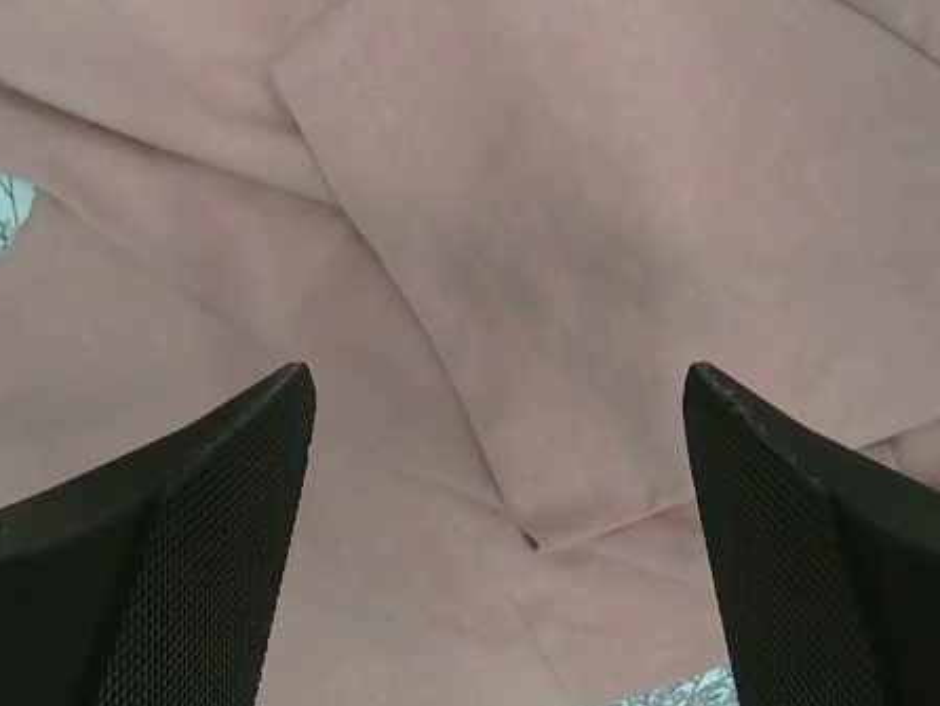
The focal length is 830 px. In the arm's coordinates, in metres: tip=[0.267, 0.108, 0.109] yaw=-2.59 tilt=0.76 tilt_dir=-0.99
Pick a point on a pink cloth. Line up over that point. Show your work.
Pink cloth: pixel (772, 72)
Going straight down, the gripper lands at: (511, 303)
Error right in the image ≈ 0.072 m
Error up in the image ≈ 0.066 m
Image right, in the arm's axes = (cos(yaw), sin(yaw)) = (cos(-2.59), sin(-2.59)) = (-0.852, -0.524)
Image up, in the arm's axes = (-sin(yaw), cos(yaw)) = (0.524, -0.852)
Move = error right * image right + error up * image up = 0.072 * (-0.852, -0.524) + 0.066 * (0.524, -0.852) = (-0.027, -0.094) m
Target = tip + move = (0.267, 0.108) + (-0.027, -0.094) = (0.240, 0.014) m
Length of the move = sqrt((-0.027)^2 + (-0.094)^2) = 0.098 m
Already lined up (within 0.02 m)? 0.098 >= 0.02, so no
